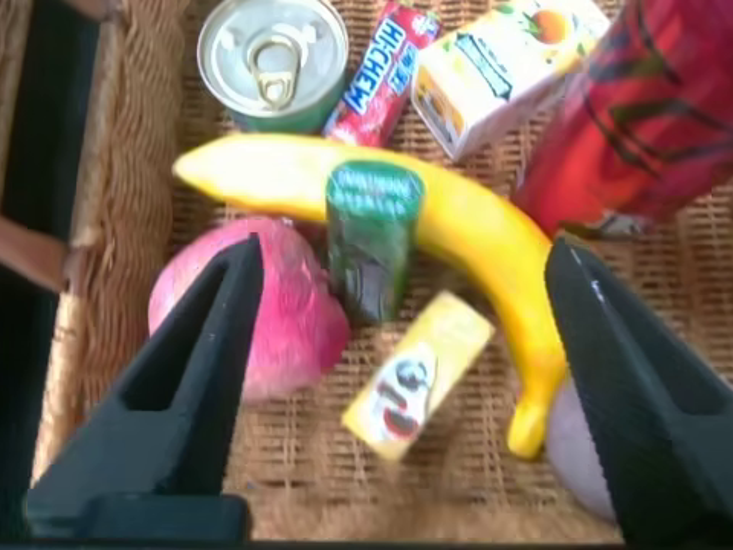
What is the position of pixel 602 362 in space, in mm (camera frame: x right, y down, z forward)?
(46, 17, 97)

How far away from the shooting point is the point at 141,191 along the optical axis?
0.676ft

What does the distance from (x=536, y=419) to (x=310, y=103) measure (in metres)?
0.161

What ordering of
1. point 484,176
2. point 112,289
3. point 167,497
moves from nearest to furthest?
point 167,497
point 112,289
point 484,176

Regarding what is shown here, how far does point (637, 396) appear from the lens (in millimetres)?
84

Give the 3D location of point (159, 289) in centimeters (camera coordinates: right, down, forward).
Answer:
(-7.5, 0.5, 17.9)

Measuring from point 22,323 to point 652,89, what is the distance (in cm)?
27.3

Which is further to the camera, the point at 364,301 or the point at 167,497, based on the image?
the point at 364,301

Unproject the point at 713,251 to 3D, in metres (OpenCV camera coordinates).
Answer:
(0.166, -0.011, 0.236)

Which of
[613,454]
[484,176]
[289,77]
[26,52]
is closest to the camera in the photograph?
[613,454]

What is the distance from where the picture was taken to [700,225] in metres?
0.239

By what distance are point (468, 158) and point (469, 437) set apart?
0.435ft

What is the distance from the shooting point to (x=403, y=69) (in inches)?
9.26

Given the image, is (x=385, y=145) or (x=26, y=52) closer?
(x=385, y=145)

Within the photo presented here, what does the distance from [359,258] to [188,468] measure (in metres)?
0.108

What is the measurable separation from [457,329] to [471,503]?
3.10 inches

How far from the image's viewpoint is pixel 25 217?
251 millimetres

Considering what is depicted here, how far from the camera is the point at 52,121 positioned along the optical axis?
0.856 feet

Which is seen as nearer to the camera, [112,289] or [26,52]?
[112,289]

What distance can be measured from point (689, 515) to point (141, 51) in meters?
0.235

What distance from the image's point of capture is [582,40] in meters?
0.211

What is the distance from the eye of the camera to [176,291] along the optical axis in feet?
0.565

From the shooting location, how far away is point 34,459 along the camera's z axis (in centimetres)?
22.2
